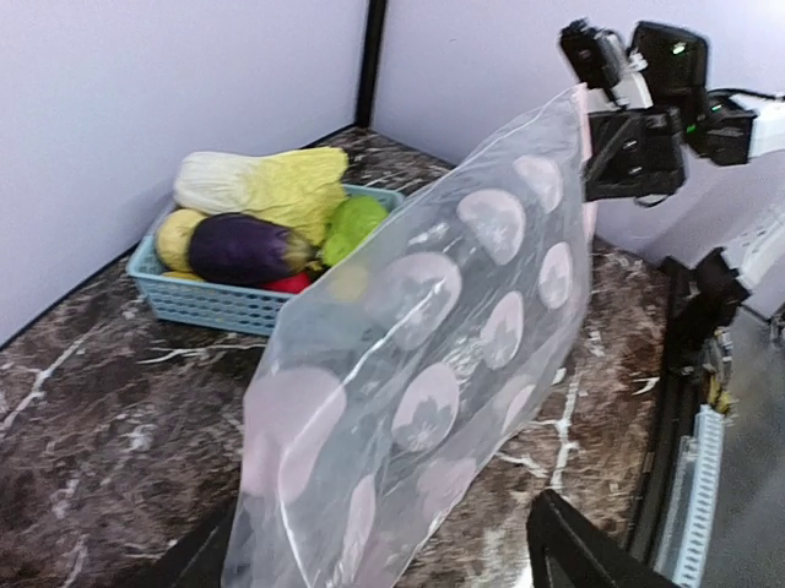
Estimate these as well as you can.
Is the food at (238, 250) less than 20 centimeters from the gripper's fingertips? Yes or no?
No.
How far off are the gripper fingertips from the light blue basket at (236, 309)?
Approximately 37 centimeters.
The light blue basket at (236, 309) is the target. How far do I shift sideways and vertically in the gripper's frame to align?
16 centimeters left / 10 centimeters down.
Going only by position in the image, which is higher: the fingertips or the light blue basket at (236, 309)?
The light blue basket at (236, 309).
